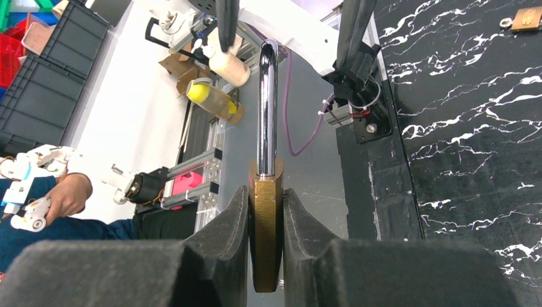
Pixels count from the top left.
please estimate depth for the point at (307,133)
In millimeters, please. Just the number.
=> 647
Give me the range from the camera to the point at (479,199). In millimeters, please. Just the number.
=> 387
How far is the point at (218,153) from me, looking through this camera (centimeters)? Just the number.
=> 83.3
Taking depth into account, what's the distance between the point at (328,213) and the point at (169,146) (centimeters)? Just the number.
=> 216.7
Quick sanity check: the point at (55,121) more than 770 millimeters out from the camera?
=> Yes
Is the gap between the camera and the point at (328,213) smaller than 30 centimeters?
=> No
